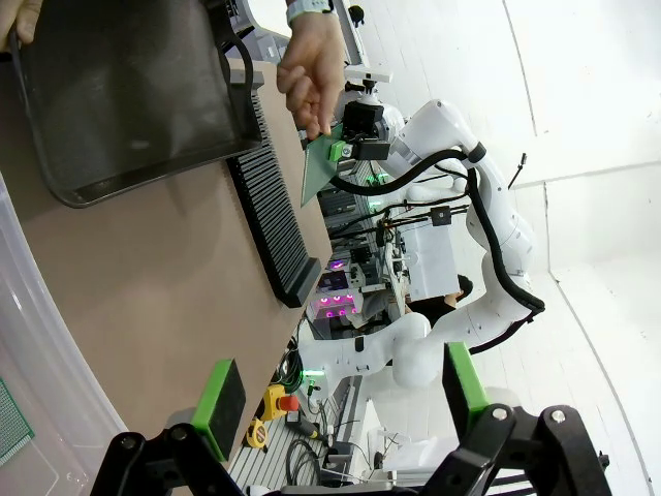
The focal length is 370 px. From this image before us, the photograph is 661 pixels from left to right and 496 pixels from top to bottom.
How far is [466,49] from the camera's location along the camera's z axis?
3.572m

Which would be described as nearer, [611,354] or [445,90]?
[611,354]

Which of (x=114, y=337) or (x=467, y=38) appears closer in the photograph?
(x=114, y=337)

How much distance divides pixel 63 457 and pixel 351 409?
1.291m

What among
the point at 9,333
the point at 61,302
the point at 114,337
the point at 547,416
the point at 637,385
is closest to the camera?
the point at 547,416

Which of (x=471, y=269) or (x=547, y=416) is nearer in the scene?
(x=547, y=416)

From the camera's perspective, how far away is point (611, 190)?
3845 millimetres

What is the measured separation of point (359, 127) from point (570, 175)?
4.515m

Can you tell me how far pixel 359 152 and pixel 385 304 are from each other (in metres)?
2.760

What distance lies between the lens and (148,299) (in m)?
0.418

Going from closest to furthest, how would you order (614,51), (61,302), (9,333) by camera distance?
1. (9,333)
2. (61,302)
3. (614,51)

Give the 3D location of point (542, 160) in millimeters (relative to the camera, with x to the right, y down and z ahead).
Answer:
(2574, -1123, 3944)

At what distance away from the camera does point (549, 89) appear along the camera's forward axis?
11.557ft

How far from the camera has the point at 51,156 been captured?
11.74 inches

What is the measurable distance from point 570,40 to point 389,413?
15.350 ft

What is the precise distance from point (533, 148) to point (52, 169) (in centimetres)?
465.9

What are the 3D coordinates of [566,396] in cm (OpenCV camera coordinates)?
(229.2, 138.4, 294.5)

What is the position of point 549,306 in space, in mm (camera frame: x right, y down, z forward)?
(2755, 662, 4115)

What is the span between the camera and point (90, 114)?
350 millimetres

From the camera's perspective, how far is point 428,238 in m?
2.745

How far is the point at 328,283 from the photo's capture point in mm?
3098

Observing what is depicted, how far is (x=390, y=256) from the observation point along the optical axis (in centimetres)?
283.6

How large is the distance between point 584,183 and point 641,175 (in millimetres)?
945
